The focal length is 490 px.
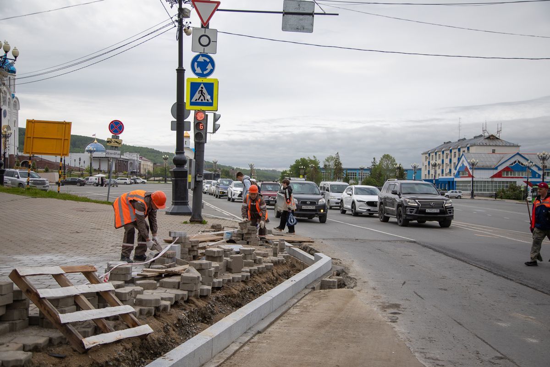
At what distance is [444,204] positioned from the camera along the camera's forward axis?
61.9 ft

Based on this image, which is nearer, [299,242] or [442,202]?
[299,242]

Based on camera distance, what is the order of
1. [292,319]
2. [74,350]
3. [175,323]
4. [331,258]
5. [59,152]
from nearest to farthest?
[74,350] → [175,323] → [292,319] → [331,258] → [59,152]

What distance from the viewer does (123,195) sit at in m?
7.32

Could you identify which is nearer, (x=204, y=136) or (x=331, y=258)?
(x=331, y=258)

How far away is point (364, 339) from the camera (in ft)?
16.6

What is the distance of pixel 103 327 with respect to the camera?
12.8 ft

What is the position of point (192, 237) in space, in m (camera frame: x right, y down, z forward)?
(-1.63, 1.08, 9.70)

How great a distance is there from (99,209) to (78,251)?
10058 millimetres

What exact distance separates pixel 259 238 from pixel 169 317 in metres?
5.62

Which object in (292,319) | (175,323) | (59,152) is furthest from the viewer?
(59,152)

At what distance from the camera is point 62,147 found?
2573 centimetres

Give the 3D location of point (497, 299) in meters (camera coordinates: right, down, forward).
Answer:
(3.21, 1.67, 7.05)

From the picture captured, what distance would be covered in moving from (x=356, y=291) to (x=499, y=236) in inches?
420

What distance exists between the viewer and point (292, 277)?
745 centimetres

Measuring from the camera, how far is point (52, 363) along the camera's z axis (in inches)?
133

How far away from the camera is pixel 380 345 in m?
4.89

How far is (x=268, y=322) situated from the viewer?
5551 millimetres

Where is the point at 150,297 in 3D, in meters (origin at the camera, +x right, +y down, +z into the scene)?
(-1.19, 1.08, 4.68)

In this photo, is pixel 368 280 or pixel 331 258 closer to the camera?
pixel 368 280

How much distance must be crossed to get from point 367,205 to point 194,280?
807 inches

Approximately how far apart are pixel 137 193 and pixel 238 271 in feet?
6.18

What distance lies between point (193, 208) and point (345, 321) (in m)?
9.89
